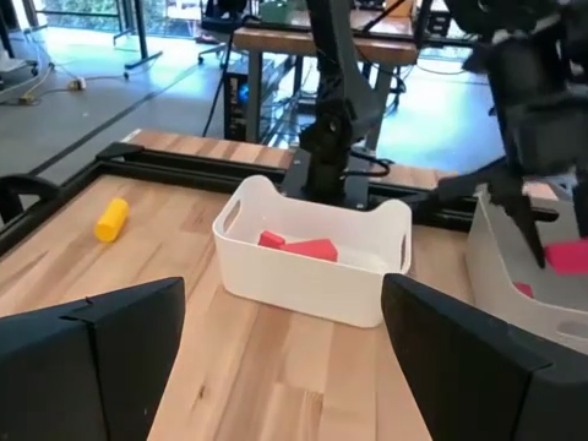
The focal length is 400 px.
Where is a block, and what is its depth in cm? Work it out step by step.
Location: (573, 259)
Edges: (571, 241), (573, 275)
Apparent span = √((573 - 571)² + (275 - 241)²) = 34 px
Physical span ≈ 3.1 cm
Depth = focal length · physical span / apparent span = 400 · 3.1 / 34 = 36.5 cm
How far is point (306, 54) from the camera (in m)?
1.677
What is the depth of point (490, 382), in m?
0.065
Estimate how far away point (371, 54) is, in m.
1.599
